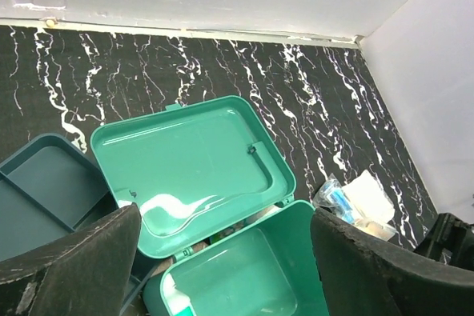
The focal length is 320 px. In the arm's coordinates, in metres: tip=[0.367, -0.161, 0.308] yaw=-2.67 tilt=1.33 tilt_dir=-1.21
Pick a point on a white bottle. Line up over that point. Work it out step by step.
White bottle: pixel (178, 301)
Where the gripper would land: (124, 278)
Error right in the picture ≈ 0.060 m
Error up in the picture ≈ -0.026 m
Picture right, in the arm's axes = (cos(yaw), sin(yaw)) = (cos(-2.67), sin(-2.67)) = (-0.891, -0.454)
Picture up, in the arm's axes = (-sin(yaw), cos(yaw)) = (0.454, -0.891)
Move = error right · picture right + error up · picture up = 0.060 · (-0.891, -0.454) + (-0.026) · (0.454, -0.891) = (-0.065, -0.004) m
Target = tip + move = (0.367, -0.161) + (-0.065, -0.004) = (0.302, -0.165) m
Length of the move = √((-0.065)² + (-0.004)²) = 0.065 m
Lined up already (within 0.02 m)? 0.065 ≥ 0.02, so no
